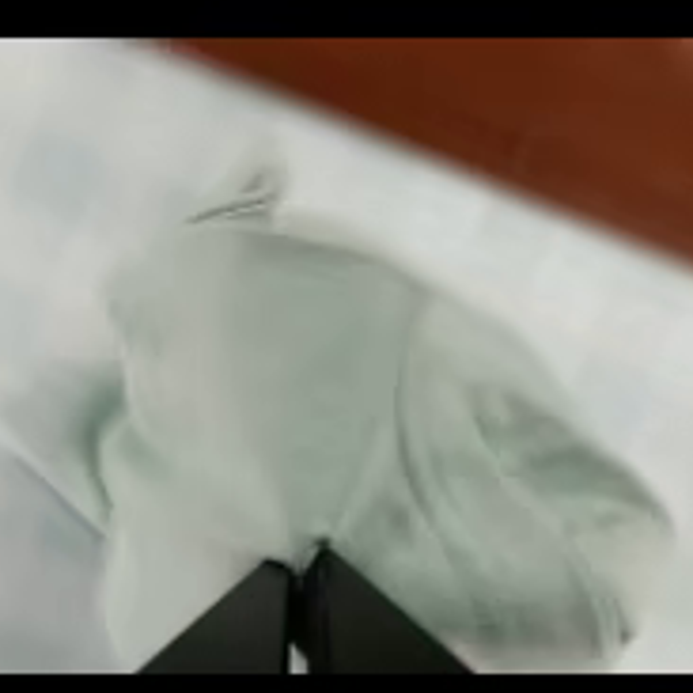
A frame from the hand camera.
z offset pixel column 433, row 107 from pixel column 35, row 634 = 8.7 centimeters
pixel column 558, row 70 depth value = 53.2 centimeters
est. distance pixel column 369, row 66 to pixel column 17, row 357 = 25.9 centimeters
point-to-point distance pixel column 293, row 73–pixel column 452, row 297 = 15.8 centimeters
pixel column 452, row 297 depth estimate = 48.2 centimeters
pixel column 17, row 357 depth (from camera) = 44.7 centimeters
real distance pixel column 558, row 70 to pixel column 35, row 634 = 43.1 centimeters
